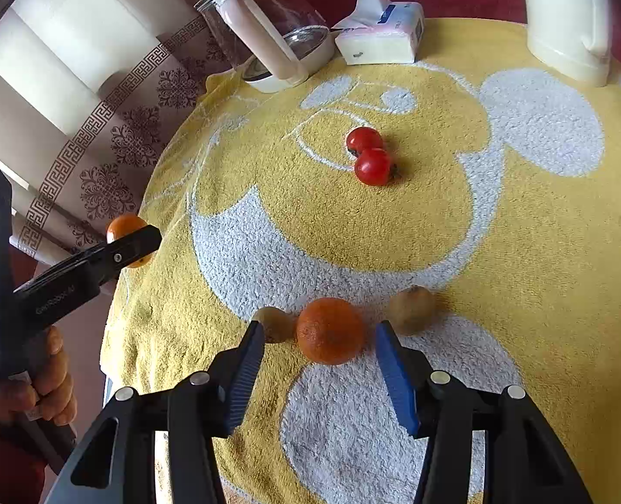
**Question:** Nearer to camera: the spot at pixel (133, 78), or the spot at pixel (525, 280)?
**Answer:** The spot at pixel (525, 280).

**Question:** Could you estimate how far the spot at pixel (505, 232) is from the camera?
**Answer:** Approx. 5.4 in.

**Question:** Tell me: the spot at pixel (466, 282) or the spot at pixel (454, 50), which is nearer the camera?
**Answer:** The spot at pixel (466, 282).

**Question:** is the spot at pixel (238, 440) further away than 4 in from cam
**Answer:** Yes.

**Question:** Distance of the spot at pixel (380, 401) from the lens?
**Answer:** Approx. 5.3 in.

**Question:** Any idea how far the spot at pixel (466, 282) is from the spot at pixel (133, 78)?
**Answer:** Approx. 32.2 in.

